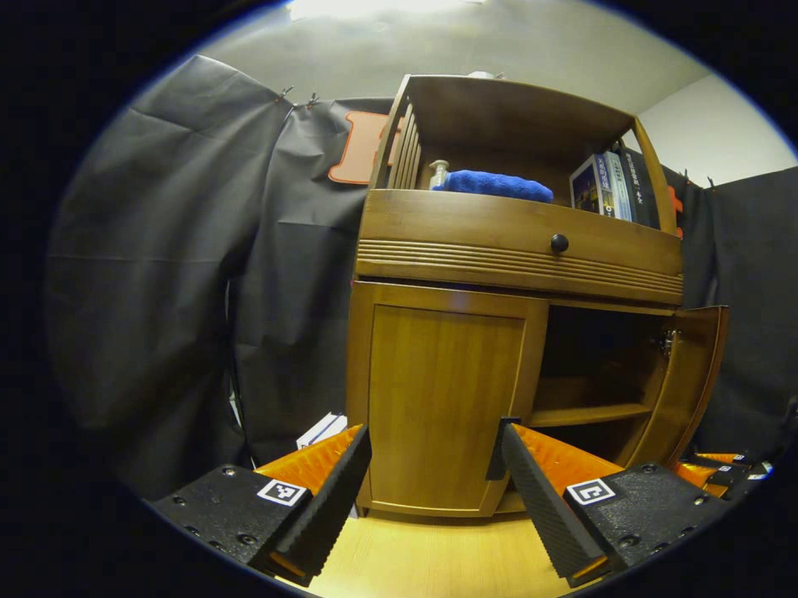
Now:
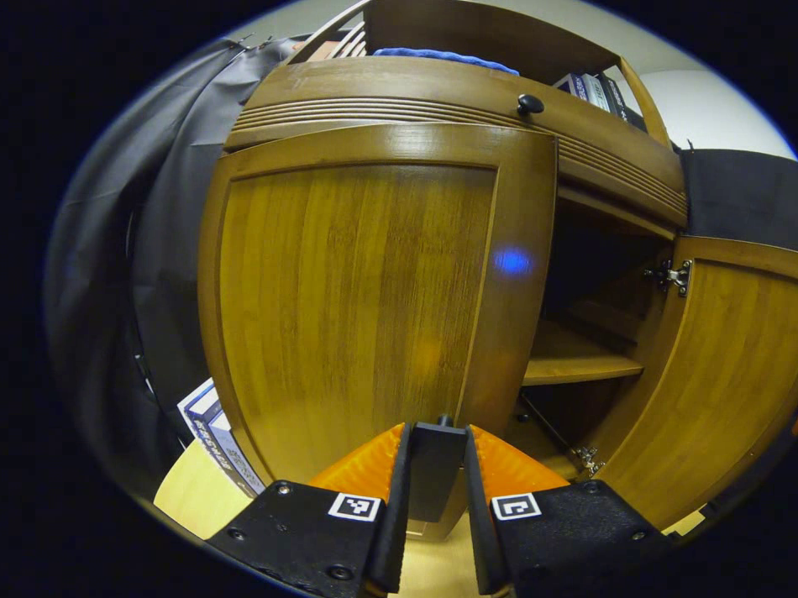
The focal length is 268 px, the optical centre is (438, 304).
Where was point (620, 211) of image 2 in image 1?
[623, 306]
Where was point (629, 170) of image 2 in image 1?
[632, 273]
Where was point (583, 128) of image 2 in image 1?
[597, 248]
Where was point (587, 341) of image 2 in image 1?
[610, 392]
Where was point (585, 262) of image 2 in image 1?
[611, 329]
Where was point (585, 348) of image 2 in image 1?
[606, 398]
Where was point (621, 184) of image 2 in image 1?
[624, 288]
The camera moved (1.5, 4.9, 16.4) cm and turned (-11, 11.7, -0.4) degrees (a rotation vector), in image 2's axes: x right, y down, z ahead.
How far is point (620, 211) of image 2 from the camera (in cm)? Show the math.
In image 1: (623, 306)
Lens distortion: too large to triangulate
Depth ≈ 22.4 cm
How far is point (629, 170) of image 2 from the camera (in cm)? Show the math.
In image 1: (632, 273)
Lens distortion: too large to triangulate
Depth ≈ 20.4 cm
